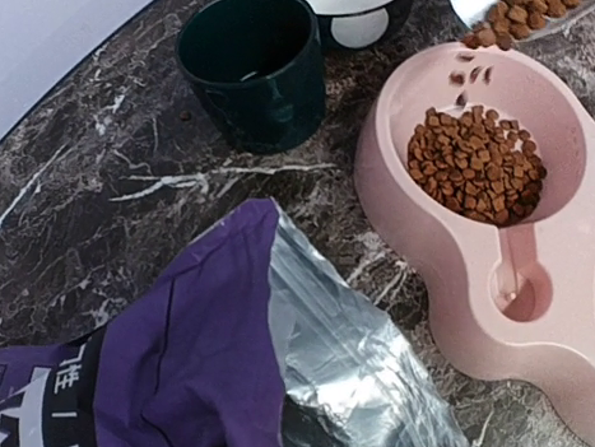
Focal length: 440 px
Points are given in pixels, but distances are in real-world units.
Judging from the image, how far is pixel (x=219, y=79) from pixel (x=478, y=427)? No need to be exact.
Taking depth into account, pixel (x=219, y=79) and pixel (x=478, y=427) are 28 centimeters apart.

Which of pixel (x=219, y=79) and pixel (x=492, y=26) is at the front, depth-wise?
For pixel (x=219, y=79) versus pixel (x=492, y=26), closer to the camera is pixel (x=492, y=26).

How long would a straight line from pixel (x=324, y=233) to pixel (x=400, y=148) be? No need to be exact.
The direct distance between pixel (x=324, y=233) and pixel (x=400, y=148) works out to 7 centimeters.

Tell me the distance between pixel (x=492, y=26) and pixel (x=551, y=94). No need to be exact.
Pixel (x=551, y=94) lies at a distance from pixel (x=492, y=26) of about 10 centimeters.

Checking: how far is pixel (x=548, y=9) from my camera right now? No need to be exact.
Seen from the camera, pixel (x=548, y=9) lies at a depth of 16 centimeters.

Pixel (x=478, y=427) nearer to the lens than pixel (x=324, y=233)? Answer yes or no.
Yes.

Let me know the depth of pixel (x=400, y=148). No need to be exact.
Pixel (x=400, y=148) appears at a camera distance of 26 centimeters.

